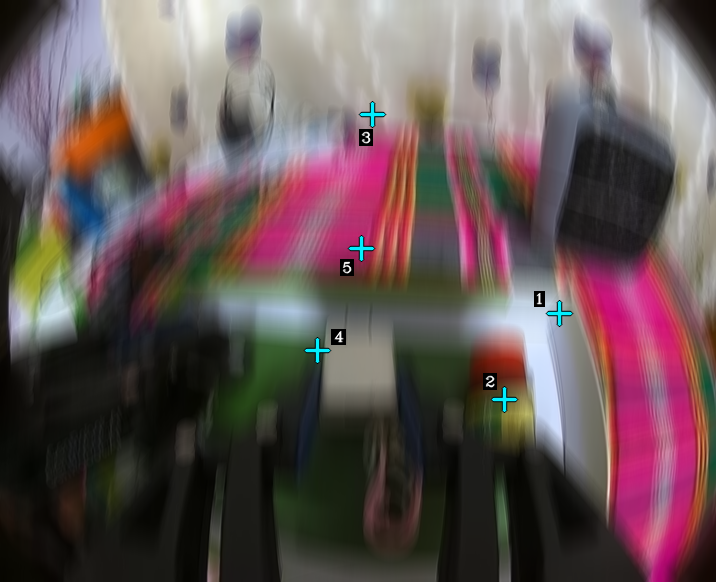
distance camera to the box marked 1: 0.122m
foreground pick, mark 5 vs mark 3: mark 5
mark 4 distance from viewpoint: 0.149m
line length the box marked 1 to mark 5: 0.140m
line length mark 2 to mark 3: 0.405m
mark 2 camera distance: 0.089m
